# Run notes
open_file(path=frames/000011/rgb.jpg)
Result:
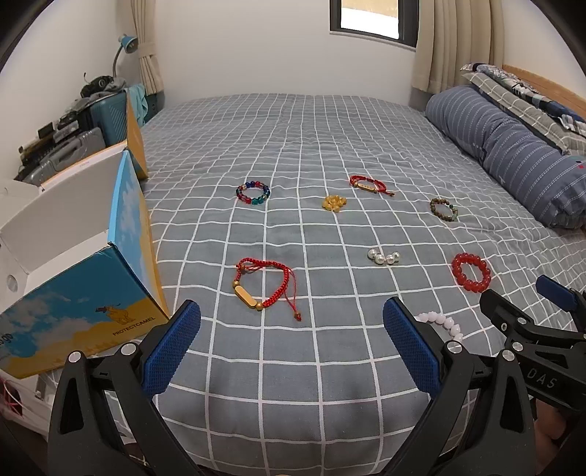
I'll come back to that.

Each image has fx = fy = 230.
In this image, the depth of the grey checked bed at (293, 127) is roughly 0.72 m.
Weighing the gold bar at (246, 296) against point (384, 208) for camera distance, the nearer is the gold bar at (246, 296).
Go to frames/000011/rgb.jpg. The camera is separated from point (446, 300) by 0.21 m.
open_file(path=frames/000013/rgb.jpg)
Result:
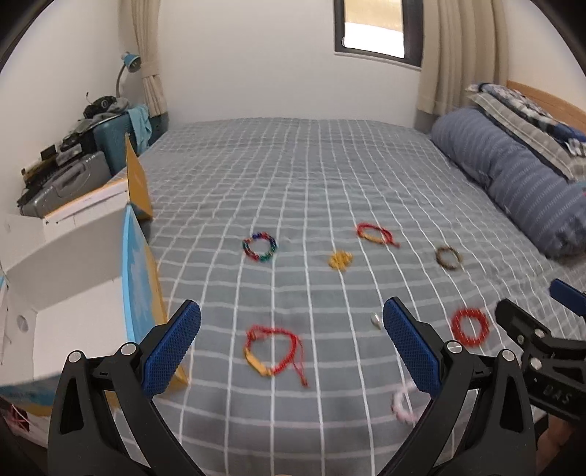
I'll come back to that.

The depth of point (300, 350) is 0.24 m.
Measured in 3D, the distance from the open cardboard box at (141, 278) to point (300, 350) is 0.21 m.
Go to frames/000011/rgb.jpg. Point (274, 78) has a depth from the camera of 0.98 m.
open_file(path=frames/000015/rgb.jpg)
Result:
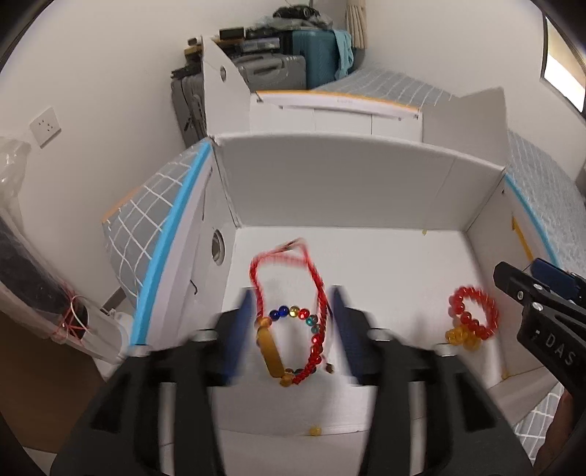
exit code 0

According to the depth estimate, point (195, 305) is 0.15 m from the camera.
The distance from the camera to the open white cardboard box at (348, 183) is 0.21 m.
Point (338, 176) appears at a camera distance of 0.21 m.
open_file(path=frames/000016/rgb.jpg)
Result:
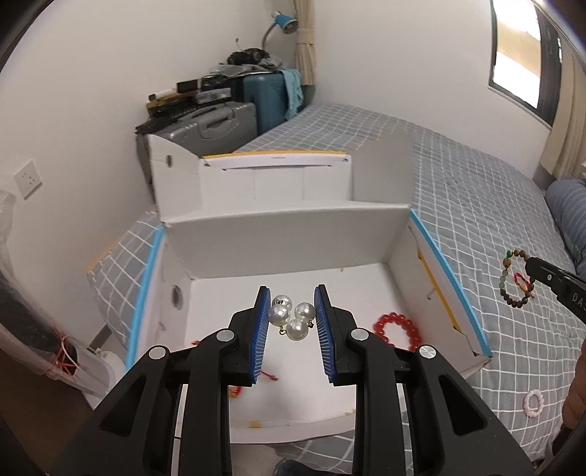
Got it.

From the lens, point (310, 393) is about 0.22 m away.
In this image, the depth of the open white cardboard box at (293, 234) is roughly 0.29 m.
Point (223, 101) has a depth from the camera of 0.75 m.
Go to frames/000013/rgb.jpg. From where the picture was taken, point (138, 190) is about 0.34 m away.
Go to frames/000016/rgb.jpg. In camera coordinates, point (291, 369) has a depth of 0.25 m.
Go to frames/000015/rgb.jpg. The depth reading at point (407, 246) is 0.25 m.
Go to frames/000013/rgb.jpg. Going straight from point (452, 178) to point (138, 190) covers 0.99 m.
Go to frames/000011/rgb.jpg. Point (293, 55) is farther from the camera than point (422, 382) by 0.82 m.
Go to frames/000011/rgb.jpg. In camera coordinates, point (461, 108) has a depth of 0.61 m.
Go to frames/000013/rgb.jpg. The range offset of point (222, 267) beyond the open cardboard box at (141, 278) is 0.12 m.
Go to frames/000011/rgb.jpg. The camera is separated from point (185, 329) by 0.09 m.
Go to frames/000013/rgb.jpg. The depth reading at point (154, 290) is 0.26 m.
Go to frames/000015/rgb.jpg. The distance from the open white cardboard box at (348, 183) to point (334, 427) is 0.23 m.
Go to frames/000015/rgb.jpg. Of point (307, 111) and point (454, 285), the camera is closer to point (454, 285).
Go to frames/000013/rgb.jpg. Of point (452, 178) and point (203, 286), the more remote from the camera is point (452, 178).
